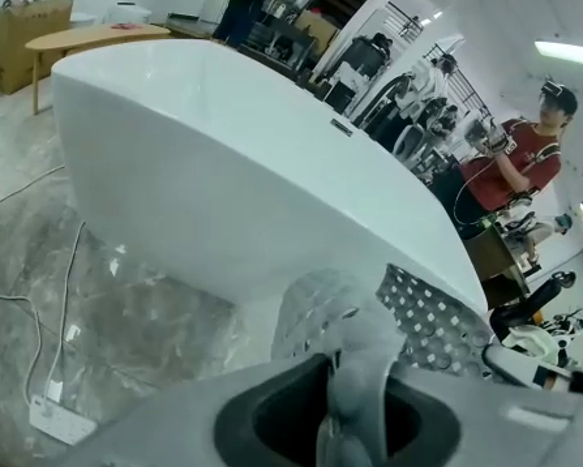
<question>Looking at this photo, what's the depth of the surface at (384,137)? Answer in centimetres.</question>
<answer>189.5 centimetres</answer>
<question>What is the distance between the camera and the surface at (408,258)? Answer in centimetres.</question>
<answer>41.8 centimetres</answer>
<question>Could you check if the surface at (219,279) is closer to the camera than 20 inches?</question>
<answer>nope</answer>
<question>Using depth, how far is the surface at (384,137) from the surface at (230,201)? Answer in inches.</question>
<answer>81.9 inches</answer>
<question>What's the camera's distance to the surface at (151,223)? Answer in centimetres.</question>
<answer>52.1 centimetres</answer>
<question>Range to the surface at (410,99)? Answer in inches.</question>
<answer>63.6 inches</answer>
